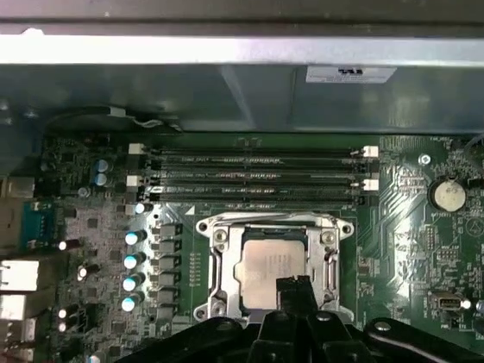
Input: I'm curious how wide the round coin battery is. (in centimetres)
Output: 2.3 cm
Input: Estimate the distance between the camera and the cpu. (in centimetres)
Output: 21.5 cm
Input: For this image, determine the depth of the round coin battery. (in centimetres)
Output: 21.9 cm
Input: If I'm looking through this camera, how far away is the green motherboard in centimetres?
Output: 22.3 cm
